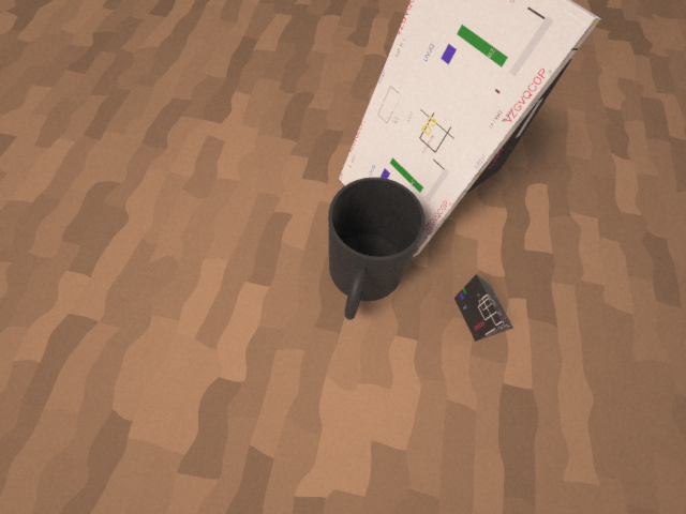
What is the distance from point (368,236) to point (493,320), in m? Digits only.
0.159
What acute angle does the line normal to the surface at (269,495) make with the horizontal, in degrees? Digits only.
90
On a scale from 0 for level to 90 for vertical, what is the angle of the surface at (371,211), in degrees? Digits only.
90
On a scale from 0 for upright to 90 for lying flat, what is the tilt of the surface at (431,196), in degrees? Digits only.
21
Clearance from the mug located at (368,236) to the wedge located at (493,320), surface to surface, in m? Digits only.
0.058
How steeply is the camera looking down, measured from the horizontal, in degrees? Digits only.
65
